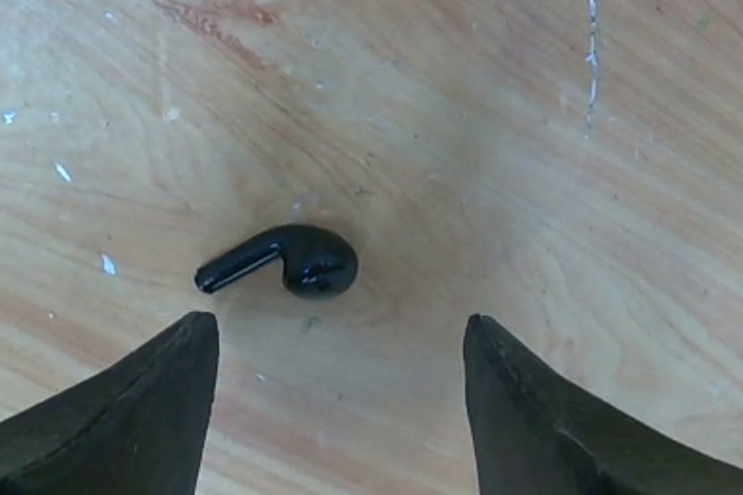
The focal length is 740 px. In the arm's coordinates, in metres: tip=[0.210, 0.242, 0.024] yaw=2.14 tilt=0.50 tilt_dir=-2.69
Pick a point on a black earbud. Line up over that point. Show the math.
Black earbud: pixel (320, 261)
Going straight down, the gripper lands at: (337, 309)
Offset right in the image ~ -0.004 m
Offset up in the image ~ 0.014 m
Image right, in the arm's axes = (cos(yaw), sin(yaw)) = (cos(2.14), sin(2.14)) = (-0.539, 0.842)
Image up, in the arm's axes = (-sin(yaw), cos(yaw)) = (-0.842, -0.539)
Move = offset right * image right + offset up * image up = -0.004 * (-0.539, 0.842) + 0.014 * (-0.842, -0.539) = (-0.010, -0.011) m
Target = tip + move = (0.210, 0.242) + (-0.010, -0.011) = (0.200, 0.231) m
Length of the move = sqrt((-0.010)**2 + (-0.011)**2) = 0.015 m
Lined up before the move (within 0.02 m)? 0.015 < 0.02, so yes
